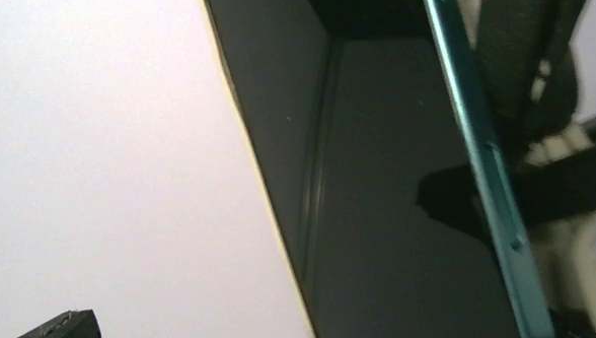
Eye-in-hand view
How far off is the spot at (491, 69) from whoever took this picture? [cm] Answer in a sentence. Along the camera's viewing axis, the spot at (491, 69) is 7.5cm out.
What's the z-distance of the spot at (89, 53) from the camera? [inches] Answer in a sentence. Looking through the camera, the spot at (89, 53) is about 13.4in away.
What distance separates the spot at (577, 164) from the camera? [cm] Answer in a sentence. From the lens, the spot at (577, 164) is about 7.2cm away.
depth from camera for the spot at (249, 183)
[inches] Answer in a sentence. The spot at (249, 183) appears at a camera distance of 15.2in.
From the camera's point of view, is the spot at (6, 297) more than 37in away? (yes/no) no
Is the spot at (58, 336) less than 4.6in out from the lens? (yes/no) yes
